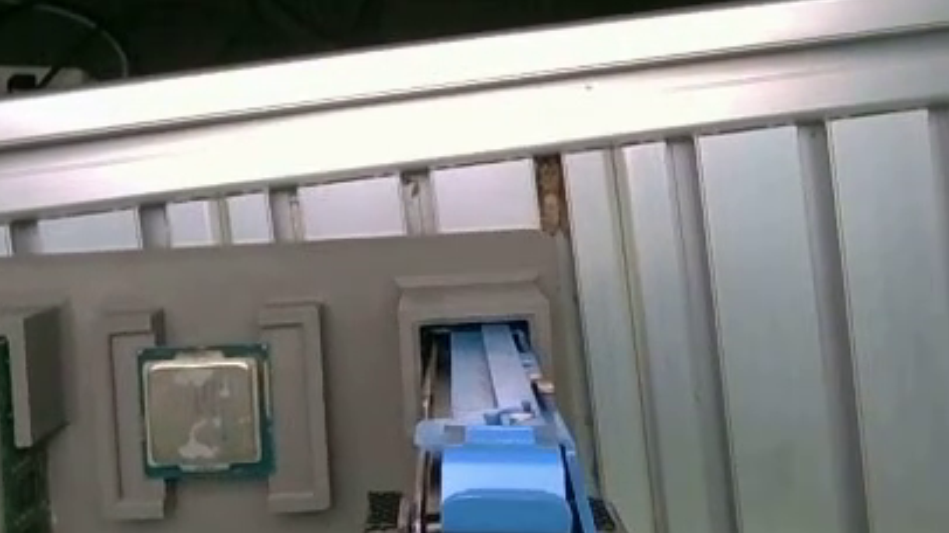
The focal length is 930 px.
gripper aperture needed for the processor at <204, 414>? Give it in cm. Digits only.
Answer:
3.6
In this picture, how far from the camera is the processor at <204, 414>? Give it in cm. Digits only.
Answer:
26.0
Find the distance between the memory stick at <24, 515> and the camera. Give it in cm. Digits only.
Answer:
25.7
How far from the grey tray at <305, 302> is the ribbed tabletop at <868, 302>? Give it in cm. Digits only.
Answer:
17.0
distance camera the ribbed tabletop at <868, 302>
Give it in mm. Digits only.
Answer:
279
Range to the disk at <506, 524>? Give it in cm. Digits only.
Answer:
12.8
